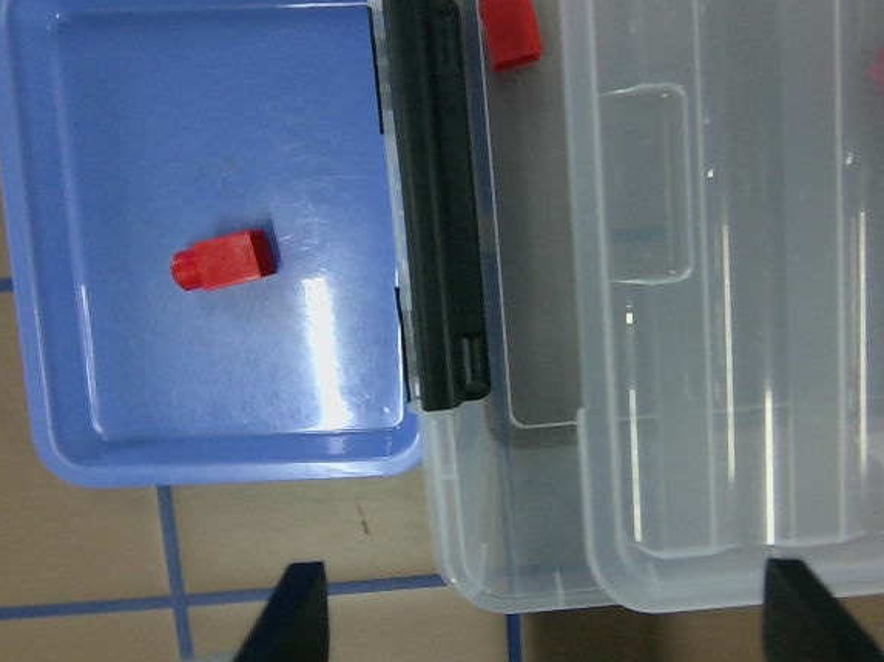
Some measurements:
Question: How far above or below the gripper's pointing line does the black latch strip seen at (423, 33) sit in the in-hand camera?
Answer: Looks like 15.7 centimetres up.

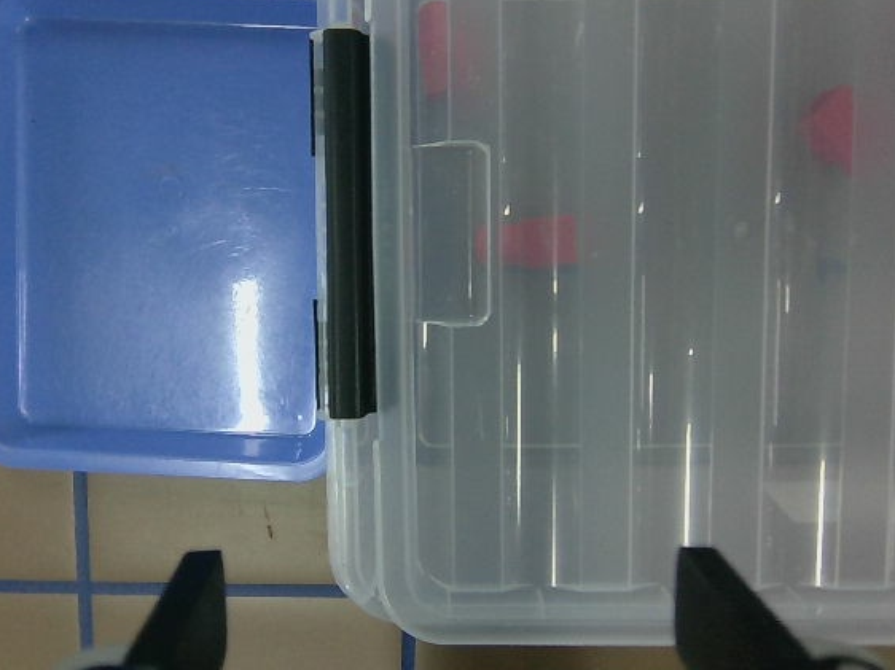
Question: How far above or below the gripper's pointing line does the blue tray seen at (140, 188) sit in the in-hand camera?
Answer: Looks like 9.1 centimetres up.

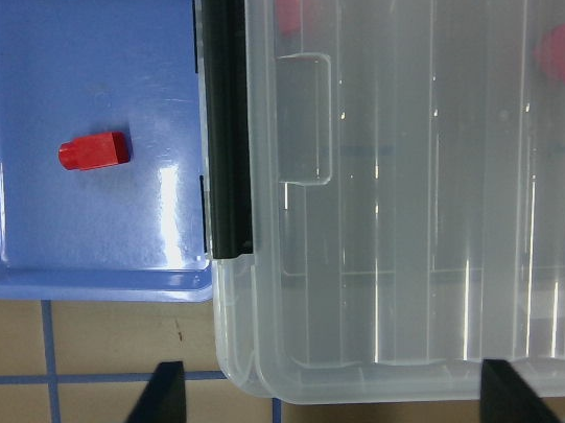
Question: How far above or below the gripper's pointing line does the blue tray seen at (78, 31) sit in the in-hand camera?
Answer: Looks like 17.8 centimetres up.

